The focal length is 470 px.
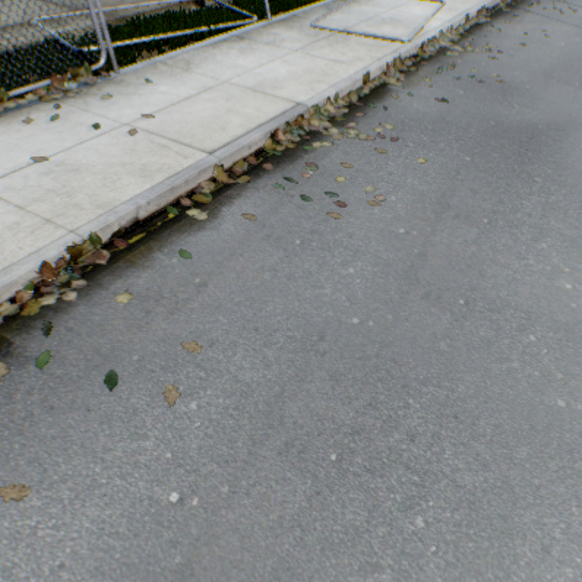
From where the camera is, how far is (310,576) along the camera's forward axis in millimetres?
2418

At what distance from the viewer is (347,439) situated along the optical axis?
10.0ft

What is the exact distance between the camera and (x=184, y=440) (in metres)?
3.11

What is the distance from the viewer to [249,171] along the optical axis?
5.84 meters

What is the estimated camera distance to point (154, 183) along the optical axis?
5236mm

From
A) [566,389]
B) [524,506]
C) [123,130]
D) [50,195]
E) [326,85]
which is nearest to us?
[524,506]

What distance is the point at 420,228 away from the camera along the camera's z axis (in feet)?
16.1

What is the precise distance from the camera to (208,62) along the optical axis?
8.11 meters

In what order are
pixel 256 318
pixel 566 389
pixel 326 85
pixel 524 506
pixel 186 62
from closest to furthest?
pixel 524 506
pixel 566 389
pixel 256 318
pixel 326 85
pixel 186 62

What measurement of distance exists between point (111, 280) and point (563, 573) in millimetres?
4060

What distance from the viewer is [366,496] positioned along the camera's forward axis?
2743 mm

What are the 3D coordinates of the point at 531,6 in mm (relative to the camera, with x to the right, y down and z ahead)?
(6346, -7354, 12388)

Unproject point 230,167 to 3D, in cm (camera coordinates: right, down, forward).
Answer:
(-68, -143, 588)

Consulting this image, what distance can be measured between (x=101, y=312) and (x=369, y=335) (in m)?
2.21

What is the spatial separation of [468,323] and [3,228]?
4.23 meters

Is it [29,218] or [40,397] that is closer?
[40,397]

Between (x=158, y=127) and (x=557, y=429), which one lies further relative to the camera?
(x=158, y=127)

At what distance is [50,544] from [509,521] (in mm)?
2654

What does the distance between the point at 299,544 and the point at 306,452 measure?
23.2 inches

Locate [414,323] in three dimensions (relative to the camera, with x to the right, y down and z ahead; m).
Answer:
(1.06, 0.29, 3.85)

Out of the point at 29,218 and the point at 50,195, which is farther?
the point at 50,195

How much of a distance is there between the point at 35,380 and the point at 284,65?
6458 mm

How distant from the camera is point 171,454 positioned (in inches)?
120
